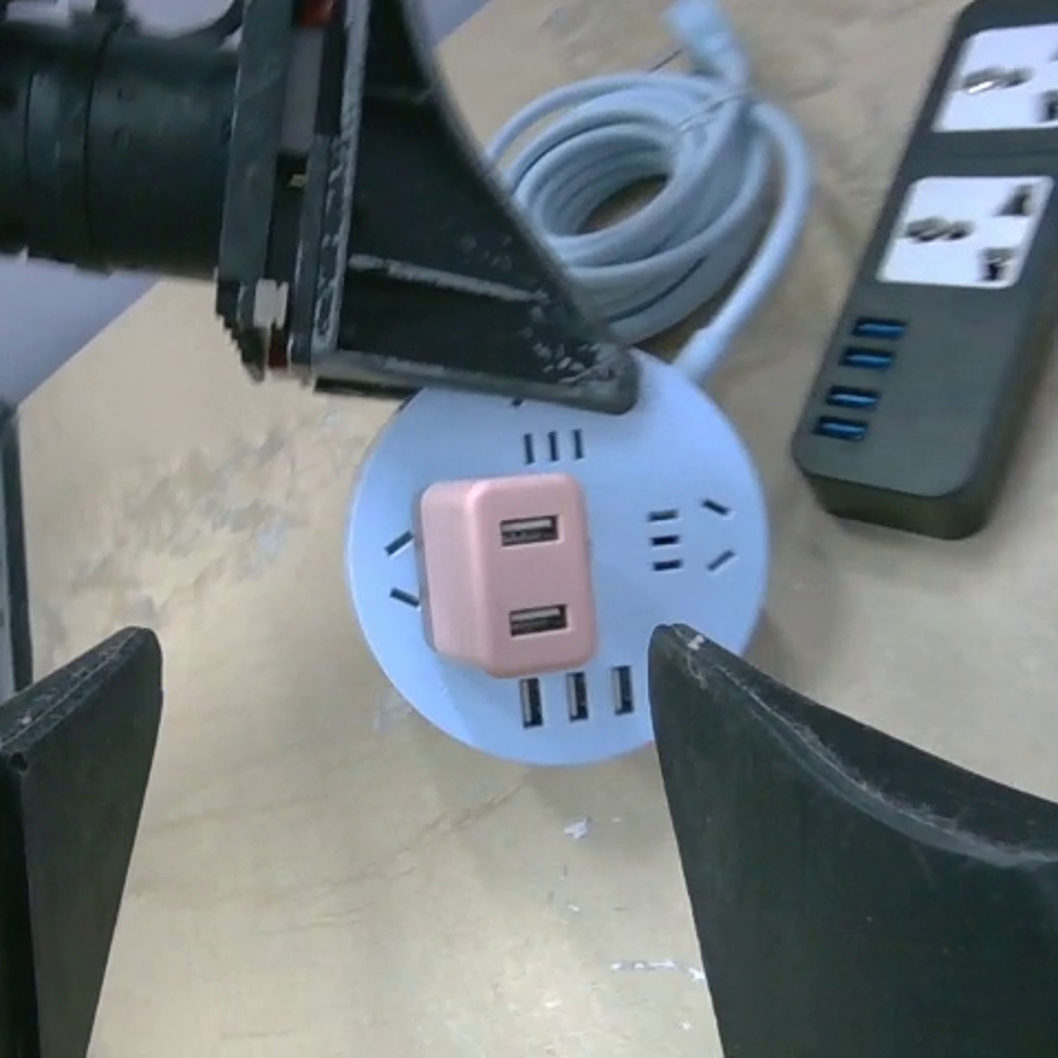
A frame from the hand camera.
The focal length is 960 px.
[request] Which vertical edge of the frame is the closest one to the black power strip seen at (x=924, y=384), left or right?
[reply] right
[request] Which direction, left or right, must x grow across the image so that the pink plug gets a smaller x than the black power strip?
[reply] right
